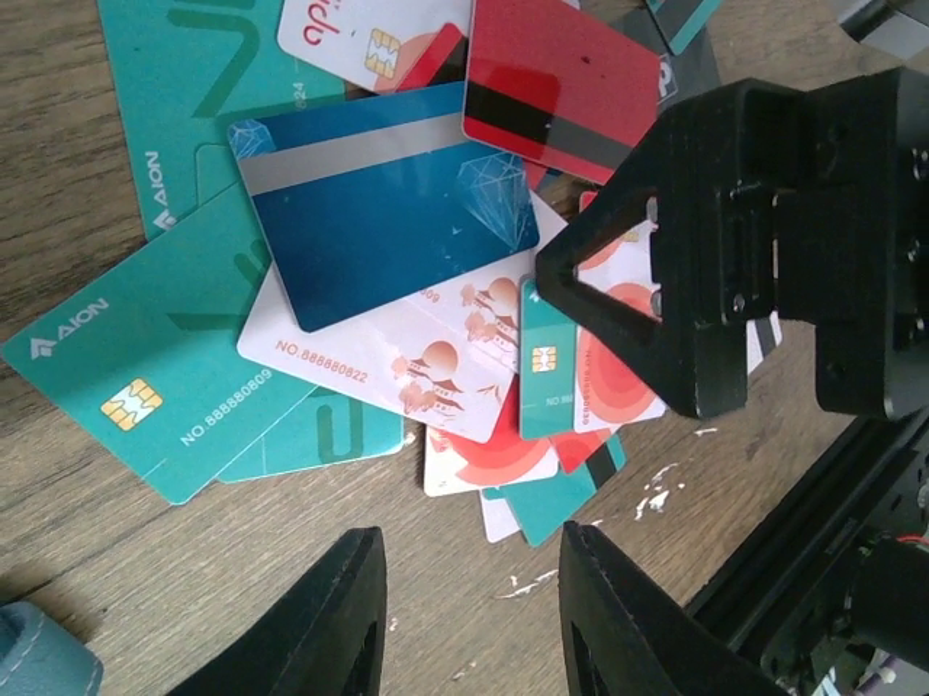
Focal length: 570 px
**Gripper pointing at the red credit card near [562, 94] with under 0.04 metres of offset from its axis?**
nope

**What is the distance between the camera and the red credit card near [562, 94]?**
0.188 metres

